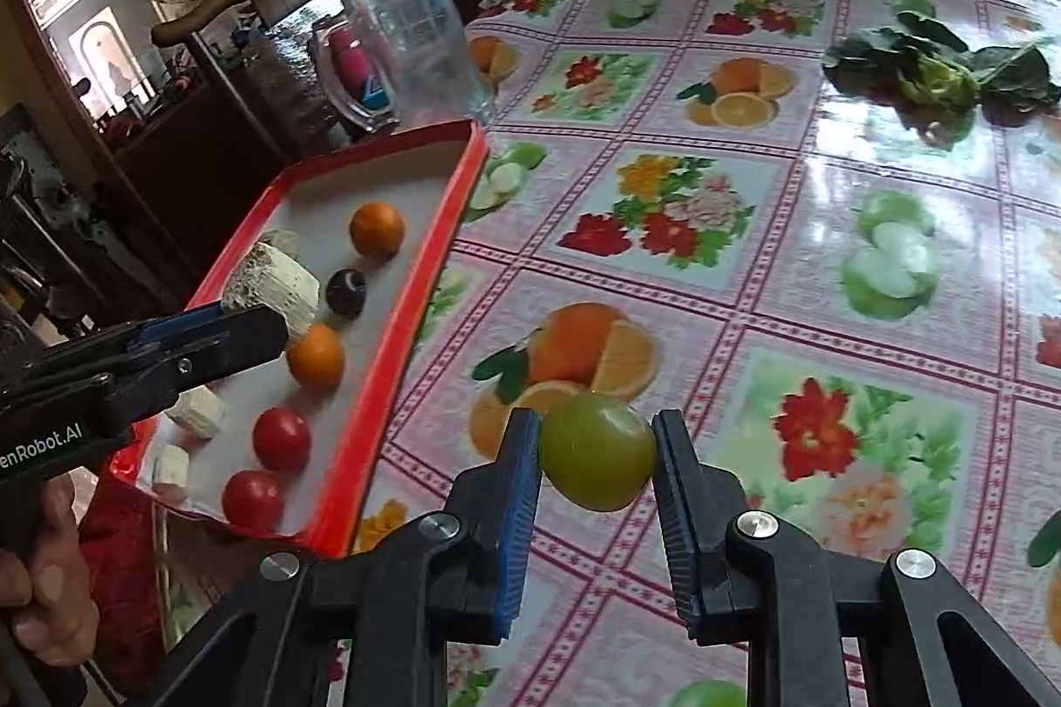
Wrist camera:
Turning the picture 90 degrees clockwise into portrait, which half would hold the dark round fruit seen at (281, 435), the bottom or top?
top
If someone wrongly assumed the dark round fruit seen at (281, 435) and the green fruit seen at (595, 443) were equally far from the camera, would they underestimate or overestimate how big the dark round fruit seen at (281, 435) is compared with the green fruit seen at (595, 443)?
underestimate
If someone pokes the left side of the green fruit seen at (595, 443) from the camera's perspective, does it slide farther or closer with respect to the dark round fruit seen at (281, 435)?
farther
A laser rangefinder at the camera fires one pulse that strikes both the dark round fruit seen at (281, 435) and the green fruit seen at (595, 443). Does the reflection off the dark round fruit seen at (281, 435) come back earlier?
no
